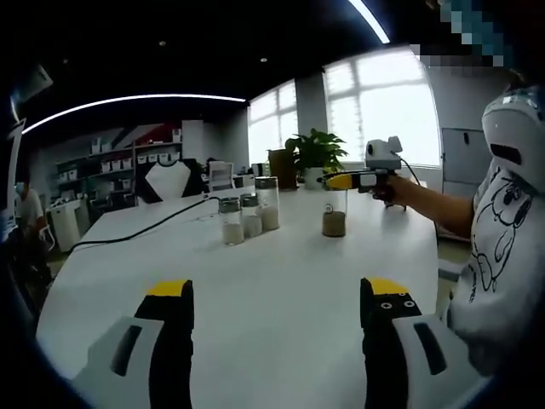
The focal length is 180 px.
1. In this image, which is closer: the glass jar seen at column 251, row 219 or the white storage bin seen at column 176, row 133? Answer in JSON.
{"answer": "glass jar"}
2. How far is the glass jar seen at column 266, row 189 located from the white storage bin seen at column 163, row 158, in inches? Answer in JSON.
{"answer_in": 199.7}
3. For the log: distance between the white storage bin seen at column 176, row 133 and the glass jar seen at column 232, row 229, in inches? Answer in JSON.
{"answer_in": 210.5}
